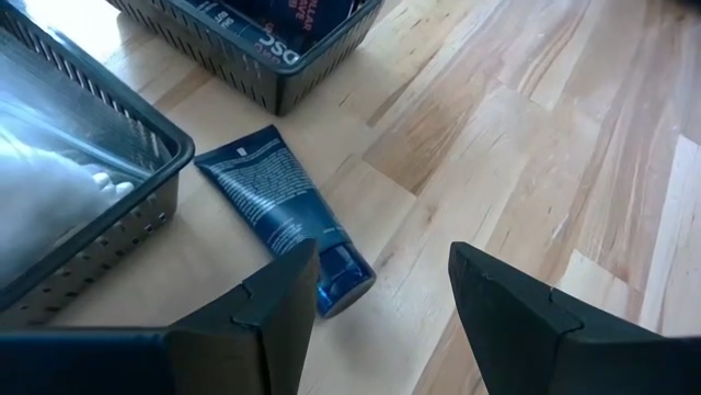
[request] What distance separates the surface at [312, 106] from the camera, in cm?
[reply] Approx. 20.6 cm.
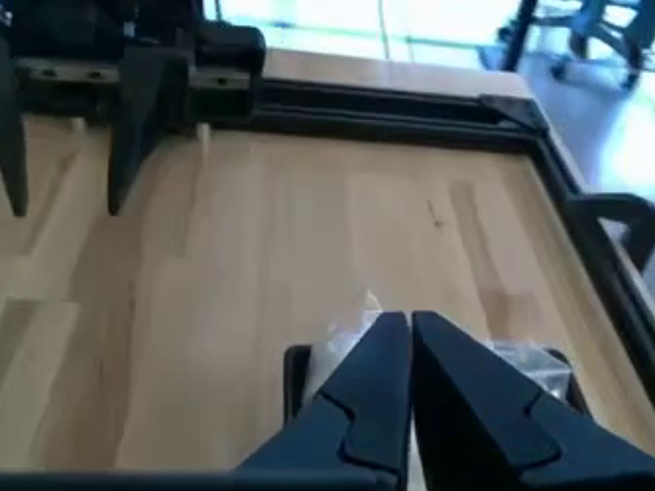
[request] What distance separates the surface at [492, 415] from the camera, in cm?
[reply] Approx. 6.8 cm.
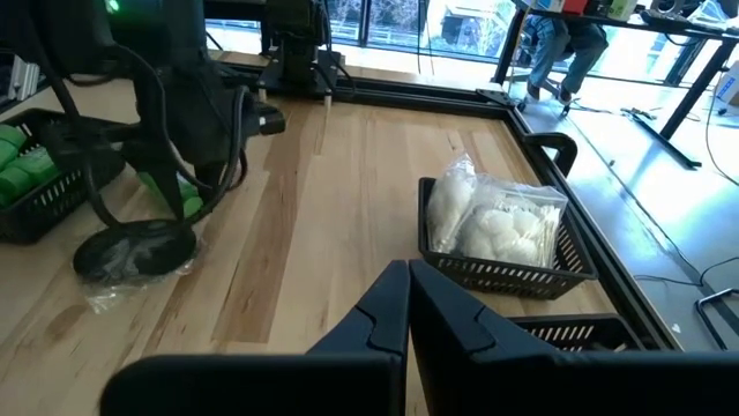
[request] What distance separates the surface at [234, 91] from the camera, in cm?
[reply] Approx. 29.1 cm.
